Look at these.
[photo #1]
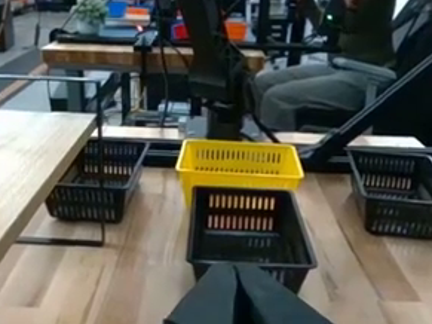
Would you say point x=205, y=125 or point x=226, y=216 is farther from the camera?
point x=205, y=125

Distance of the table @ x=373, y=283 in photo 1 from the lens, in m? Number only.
0.486

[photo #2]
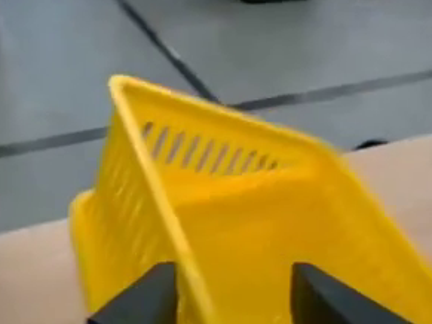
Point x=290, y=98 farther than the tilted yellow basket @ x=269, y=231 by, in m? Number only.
2.280

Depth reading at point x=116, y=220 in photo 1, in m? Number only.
0.571

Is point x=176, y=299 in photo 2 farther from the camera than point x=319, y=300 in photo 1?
no

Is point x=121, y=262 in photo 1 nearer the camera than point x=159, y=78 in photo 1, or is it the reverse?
point x=121, y=262 in photo 1

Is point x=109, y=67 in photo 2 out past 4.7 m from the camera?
no

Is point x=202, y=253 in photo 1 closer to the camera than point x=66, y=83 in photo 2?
yes

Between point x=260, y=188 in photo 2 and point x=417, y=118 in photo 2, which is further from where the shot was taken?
point x=417, y=118 in photo 2

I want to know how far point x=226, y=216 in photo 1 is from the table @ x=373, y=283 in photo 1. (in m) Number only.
0.175

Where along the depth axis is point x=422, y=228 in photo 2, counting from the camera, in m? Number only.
0.311

